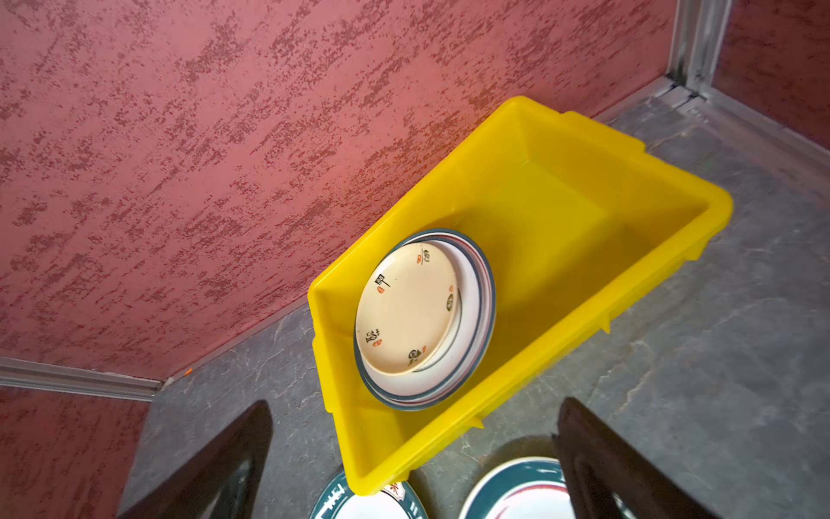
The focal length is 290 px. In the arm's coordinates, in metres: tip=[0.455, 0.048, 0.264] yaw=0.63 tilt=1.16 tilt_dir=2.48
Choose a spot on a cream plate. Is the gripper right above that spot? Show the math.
Cream plate: at (407, 307)
Going straight down, the gripper lands at: (551, 450)
Offset right in the picture ~ -0.123 m
Offset up in the picture ~ 0.147 m
Picture right, in the arm's axes = (cos(yaw), sin(yaw)) = (cos(0.63), sin(0.63)) = (0.808, 0.589)
Picture up, in the arm's axes = (-sin(yaw), cos(yaw)) = (-0.589, 0.808)
Move = offset right * picture right + offset up * picture up = -0.123 * (0.808, 0.589) + 0.147 * (-0.589, 0.808) = (-0.186, 0.046) m
Target = tip + move = (0.455, 0.048) + (-0.186, 0.046) = (0.269, 0.094) m
Length of the move = sqrt((-0.186)**2 + 0.046**2) = 0.192 m
Lined up (within 0.02 m)? 0.192 >= 0.02, so no
